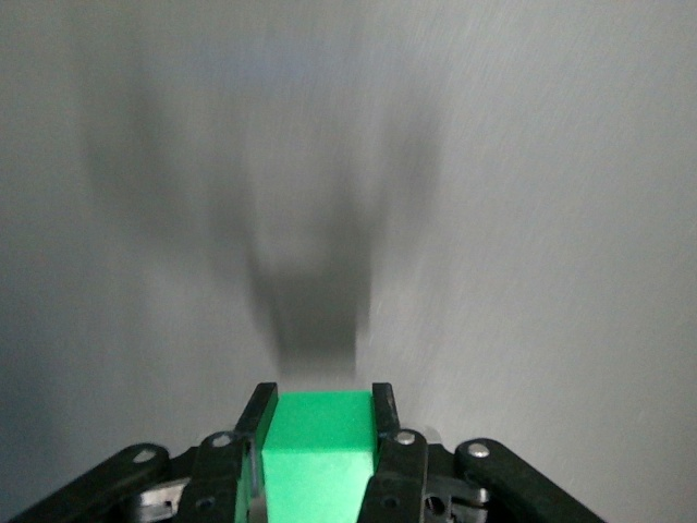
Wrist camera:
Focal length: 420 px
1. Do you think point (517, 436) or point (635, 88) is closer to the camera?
point (635, 88)
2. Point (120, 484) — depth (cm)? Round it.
10 centimetres
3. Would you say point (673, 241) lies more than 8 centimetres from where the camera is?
yes
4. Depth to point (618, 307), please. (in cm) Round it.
19 centimetres
